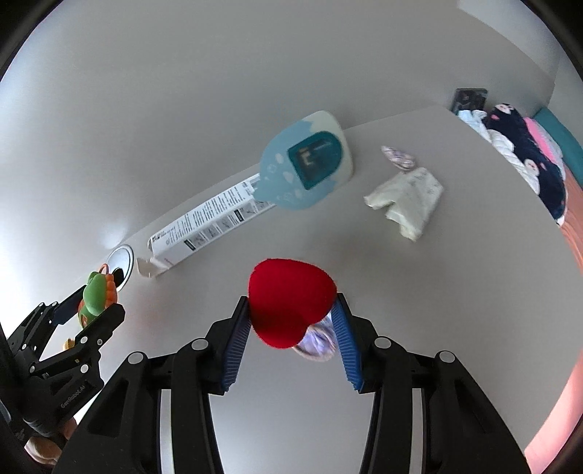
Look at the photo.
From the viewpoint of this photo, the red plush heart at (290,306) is 4 in away.
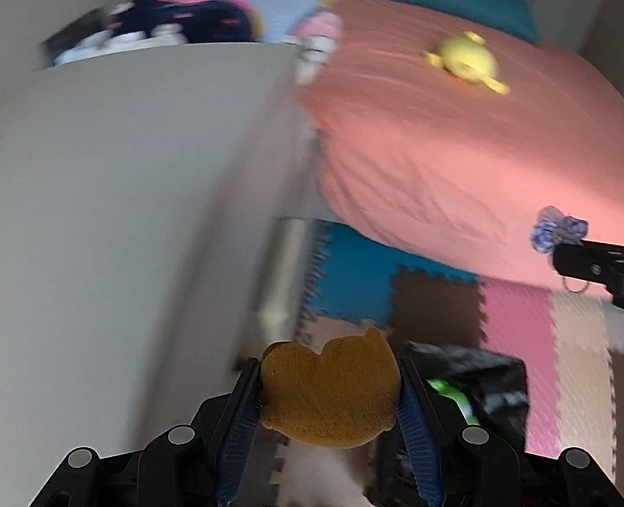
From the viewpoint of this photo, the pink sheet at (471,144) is 30 in away.
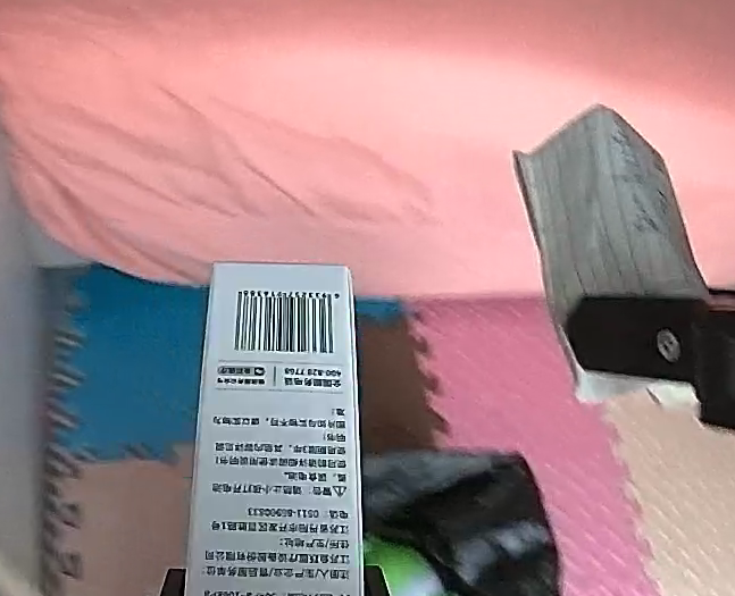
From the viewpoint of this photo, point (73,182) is 31 in away.
